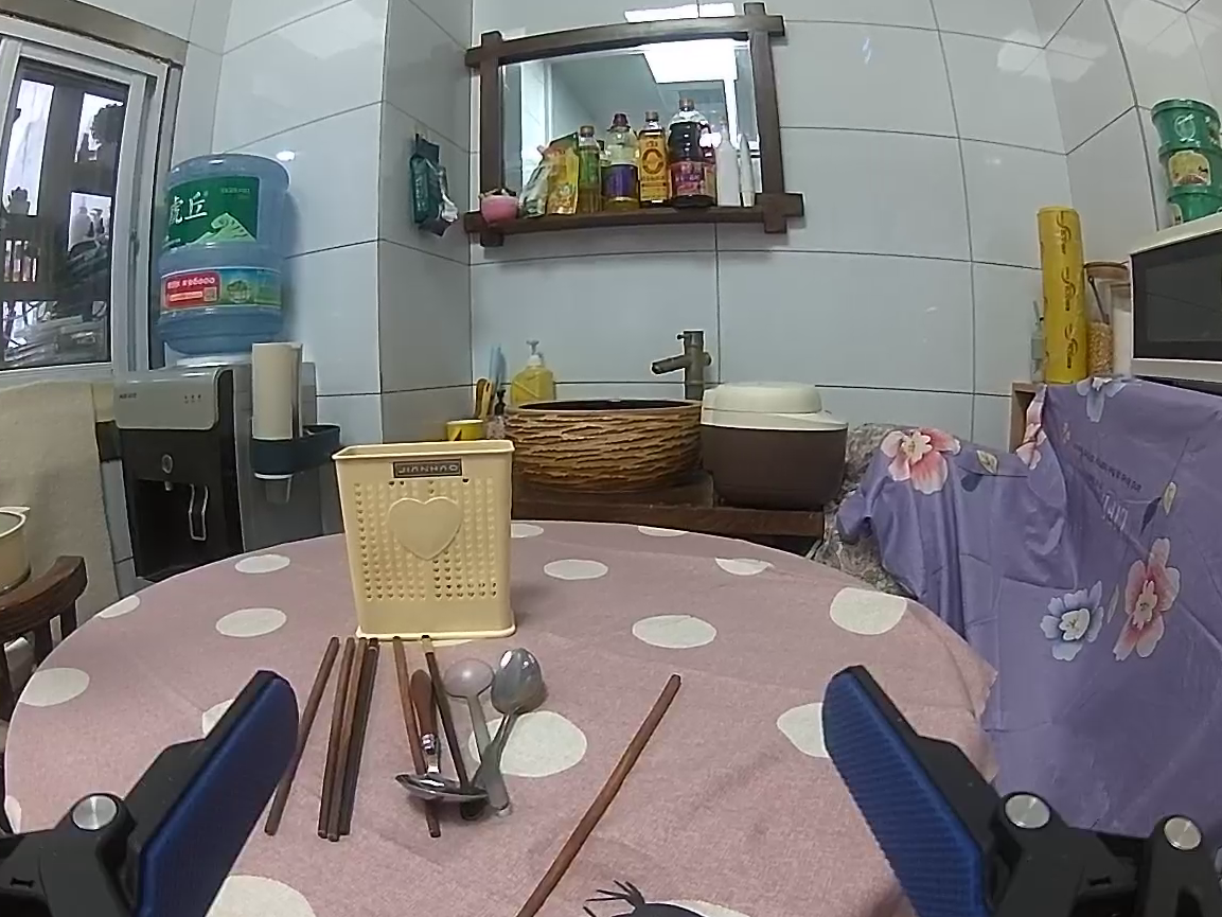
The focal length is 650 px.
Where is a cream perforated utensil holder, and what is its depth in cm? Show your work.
Position in the image: (428, 513)
Edges: (346, 541), (510, 539)
Span in the image = √((510 − 346)² + (541 − 539)²) = 164 px
Actual span ≈ 13.0 cm
Depth = focal length × actual span / span in the image = 650 × 13.0 / 164 = 51.5 cm
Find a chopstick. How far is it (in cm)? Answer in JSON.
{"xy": [599, 805], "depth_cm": 29.9}
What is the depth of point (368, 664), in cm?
46.0
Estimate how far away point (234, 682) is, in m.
0.424
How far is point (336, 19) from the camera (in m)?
1.084
